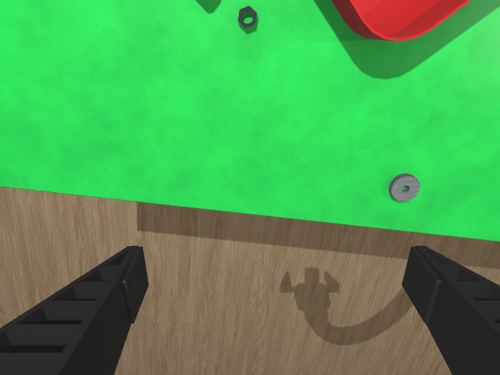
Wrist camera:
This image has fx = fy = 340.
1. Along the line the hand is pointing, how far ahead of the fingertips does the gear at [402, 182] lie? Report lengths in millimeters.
311 millimeters
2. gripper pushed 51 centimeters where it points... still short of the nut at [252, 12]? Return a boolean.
false
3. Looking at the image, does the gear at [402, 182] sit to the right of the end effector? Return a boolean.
true
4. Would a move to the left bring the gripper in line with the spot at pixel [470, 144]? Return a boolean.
false
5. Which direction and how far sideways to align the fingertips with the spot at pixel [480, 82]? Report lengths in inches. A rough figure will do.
right by 10 inches
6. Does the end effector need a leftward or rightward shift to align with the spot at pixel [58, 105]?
left
